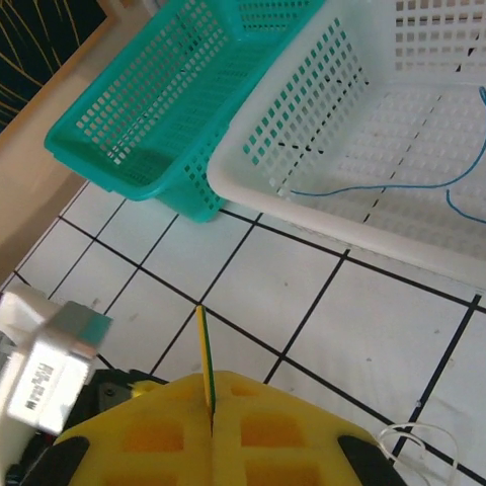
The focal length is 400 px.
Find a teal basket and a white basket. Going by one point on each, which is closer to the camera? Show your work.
Teal basket: pixel (142, 134), depth ≈ 55.8 cm
White basket: pixel (369, 101), depth ≈ 40.4 cm
Compare the depths: 40.4 < 55.8
Answer: white basket
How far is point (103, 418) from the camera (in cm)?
6.9
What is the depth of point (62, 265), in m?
0.52
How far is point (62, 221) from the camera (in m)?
0.58
